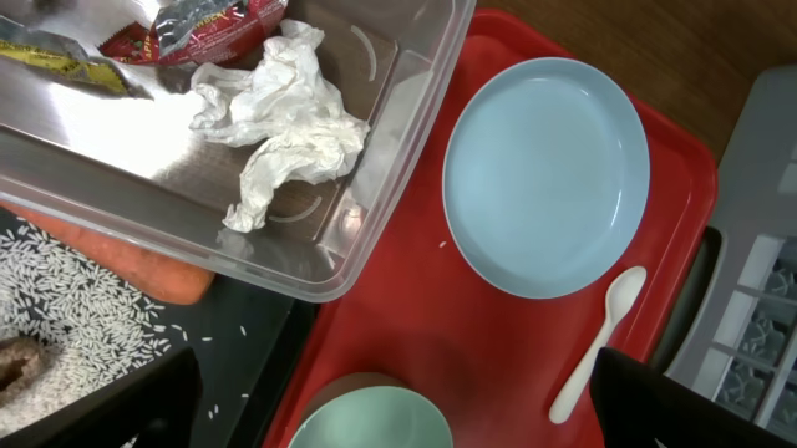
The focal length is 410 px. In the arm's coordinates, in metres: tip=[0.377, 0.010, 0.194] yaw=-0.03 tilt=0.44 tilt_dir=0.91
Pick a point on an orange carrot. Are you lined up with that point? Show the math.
Orange carrot: pixel (123, 255)
Spot straight below the gripper: (339, 270)
Error right in the picture ~ -0.113 m
Error up in the picture ~ 0.002 m
Picture right, in the arm's axes = (cos(yaw), sin(yaw)) = (cos(-0.03), sin(-0.03)) = (1.000, -0.030)
Picture up, in the arm's axes = (-sin(yaw), cos(yaw)) = (0.030, 1.000)
Move = error right * picture right + error up * picture up = -0.113 * (1.000, -0.030) + 0.002 * (0.030, 1.000) = (-0.113, 0.005) m
Goal = tip + move = (0.377, 0.010) + (-0.113, 0.005) = (0.264, 0.015) m
Length of the move = sqrt((-0.113)**2 + 0.005**2) = 0.113 m
Lined up (within 0.02 m)? 0.113 >= 0.02, so no
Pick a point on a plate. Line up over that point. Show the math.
Plate: pixel (544, 174)
Spot straight below the gripper: (339, 270)
Error right in the picture ~ 0.180 m
Error up in the picture ~ 0.050 m
Picture right, in the arm's axes = (cos(yaw), sin(yaw)) = (cos(-0.03), sin(-0.03)) = (1.000, -0.030)
Picture up, in the arm's axes = (-sin(yaw), cos(yaw)) = (0.030, 1.000)
Move = error right * picture right + error up * picture up = 0.180 * (1.000, -0.030) + 0.050 * (0.030, 1.000) = (0.181, 0.045) m
Goal = tip + move = (0.377, 0.010) + (0.181, 0.045) = (0.558, 0.055) m
Length of the move = sqrt(0.181**2 + 0.045**2) = 0.187 m
Already lined up (within 0.02 m)? 0.187 >= 0.02, so no
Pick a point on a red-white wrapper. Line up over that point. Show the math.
Red-white wrapper: pixel (188, 19)
Spot straight below the gripper: (339, 270)
Error right in the picture ~ -0.071 m
Error up in the picture ~ 0.127 m
Picture right, in the arm's axes = (cos(yaw), sin(yaw)) = (cos(-0.03), sin(-0.03)) = (1.000, -0.030)
Picture up, in the arm's axes = (-sin(yaw), cos(yaw)) = (0.030, 1.000)
Move = error right * picture right + error up * picture up = -0.071 * (1.000, -0.030) + 0.127 * (0.030, 1.000) = (-0.067, 0.129) m
Goal = tip + move = (0.377, 0.010) + (-0.067, 0.129) = (0.310, 0.139) m
Length of the move = sqrt((-0.067)**2 + 0.129**2) = 0.145 m
Already lined up (within 0.02 m)? 0.145 >= 0.02, so no
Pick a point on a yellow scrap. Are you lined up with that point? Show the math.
Yellow scrap: pixel (51, 55)
Spot straight below the gripper: (339, 270)
Error right in the picture ~ -0.132 m
Error up in the picture ~ 0.104 m
Picture right, in the arm's axes = (cos(yaw), sin(yaw)) = (cos(-0.03), sin(-0.03)) = (1.000, -0.030)
Picture up, in the arm's axes = (-sin(yaw), cos(yaw)) = (0.030, 1.000)
Move = error right * picture right + error up * picture up = -0.132 * (1.000, -0.030) + 0.104 * (0.030, 1.000) = (-0.129, 0.108) m
Goal = tip + move = (0.377, 0.010) + (-0.129, 0.108) = (0.248, 0.118) m
Length of the move = sqrt((-0.129)**2 + 0.108**2) = 0.168 m
Lined up (within 0.02 m)? 0.168 >= 0.02, so no
